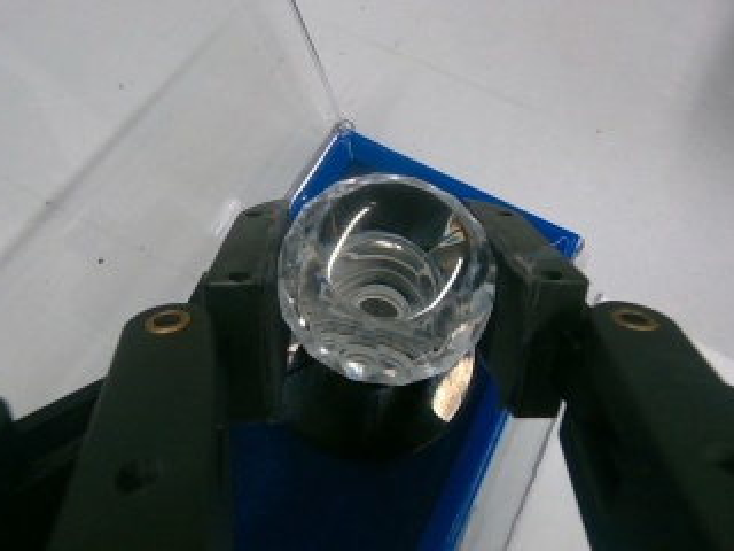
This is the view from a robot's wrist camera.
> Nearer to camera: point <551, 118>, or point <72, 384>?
Point <72, 384>
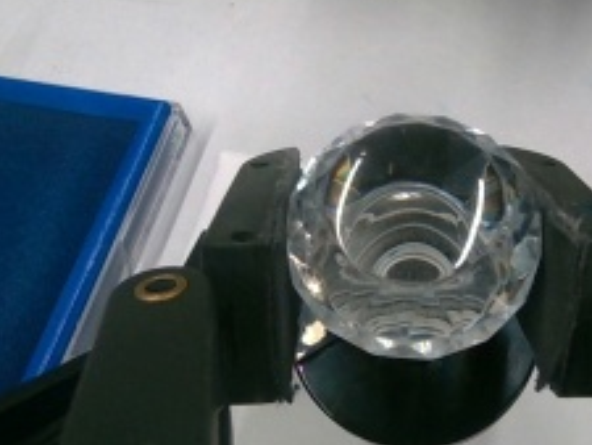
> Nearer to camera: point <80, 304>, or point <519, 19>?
Point <80, 304>
